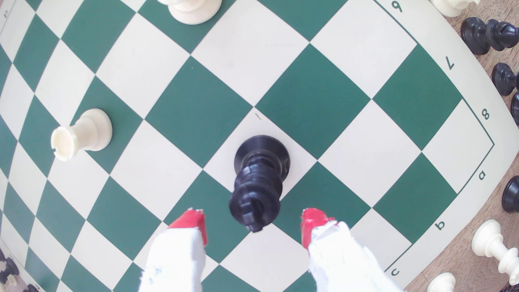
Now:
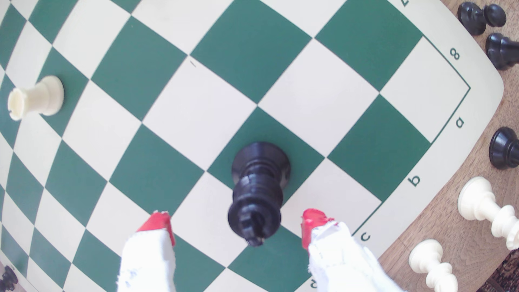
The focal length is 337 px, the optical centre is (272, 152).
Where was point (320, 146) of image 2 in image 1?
[367, 198]
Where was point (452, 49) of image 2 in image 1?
[484, 110]
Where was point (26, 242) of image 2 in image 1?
[59, 268]
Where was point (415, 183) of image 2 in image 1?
[440, 227]
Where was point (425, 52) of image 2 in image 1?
[462, 113]
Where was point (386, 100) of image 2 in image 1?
[426, 158]
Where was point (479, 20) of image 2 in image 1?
[510, 84]
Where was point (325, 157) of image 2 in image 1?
[371, 208]
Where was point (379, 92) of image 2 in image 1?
[421, 151]
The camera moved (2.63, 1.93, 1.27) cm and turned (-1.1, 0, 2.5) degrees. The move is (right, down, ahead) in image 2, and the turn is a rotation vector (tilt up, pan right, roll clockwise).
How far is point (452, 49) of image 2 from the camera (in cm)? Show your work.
Match in image 1: (484, 110)
Lens distortion: too large to triangulate
Estimated depth ≈ 12.9 cm
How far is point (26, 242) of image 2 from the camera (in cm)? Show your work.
Match in image 1: (59, 268)
Lens distortion: too large to triangulate
Estimated depth ≈ 16.1 cm
